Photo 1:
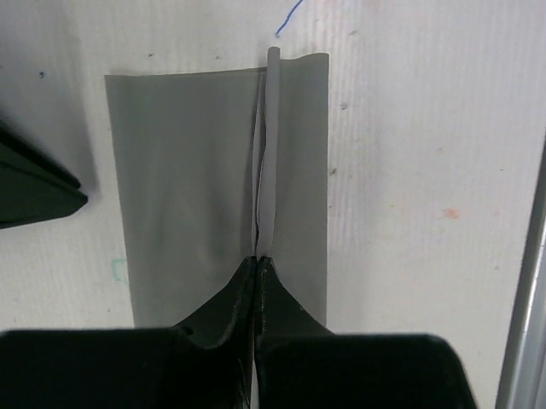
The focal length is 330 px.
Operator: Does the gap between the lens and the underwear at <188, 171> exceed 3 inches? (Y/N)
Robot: Y.
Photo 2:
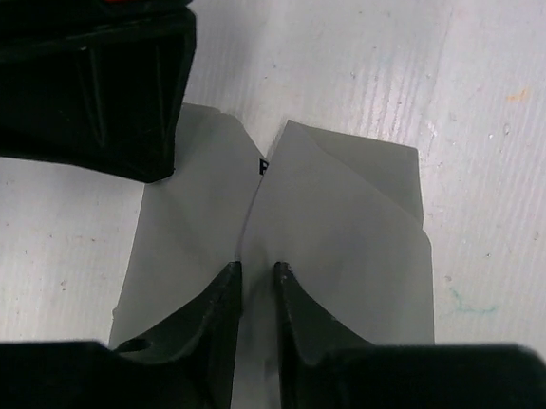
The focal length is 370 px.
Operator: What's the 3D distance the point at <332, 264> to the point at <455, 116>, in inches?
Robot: Approx. 3 inches.
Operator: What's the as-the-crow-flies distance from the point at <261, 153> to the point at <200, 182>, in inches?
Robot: Approx. 1 inch.
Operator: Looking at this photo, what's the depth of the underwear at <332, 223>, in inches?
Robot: Approx. 6 inches.
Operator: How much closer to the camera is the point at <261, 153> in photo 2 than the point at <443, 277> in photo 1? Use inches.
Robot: 1 inch.
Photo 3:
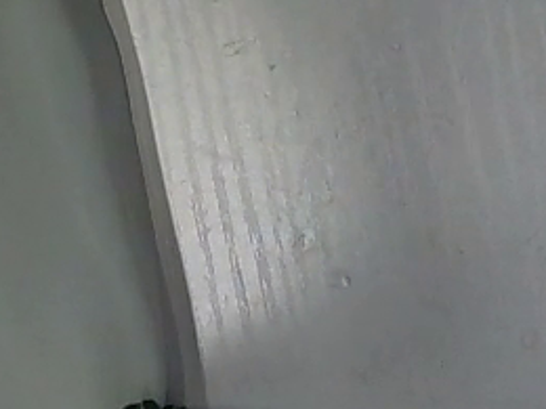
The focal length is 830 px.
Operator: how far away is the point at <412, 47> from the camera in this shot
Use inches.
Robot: Approx. 5 inches.
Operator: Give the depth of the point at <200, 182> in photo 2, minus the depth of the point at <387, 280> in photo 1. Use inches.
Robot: -1 inch.
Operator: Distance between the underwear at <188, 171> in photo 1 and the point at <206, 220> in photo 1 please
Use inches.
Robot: Approx. 1 inch.
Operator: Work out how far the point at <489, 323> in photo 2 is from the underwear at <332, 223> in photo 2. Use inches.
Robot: Approx. 3 inches.
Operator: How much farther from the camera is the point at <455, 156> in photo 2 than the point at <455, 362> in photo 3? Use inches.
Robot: 1 inch.
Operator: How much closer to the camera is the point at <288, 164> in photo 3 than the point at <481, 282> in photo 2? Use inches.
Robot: 1 inch.
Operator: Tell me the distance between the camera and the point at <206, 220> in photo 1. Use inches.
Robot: Approx. 7 inches.
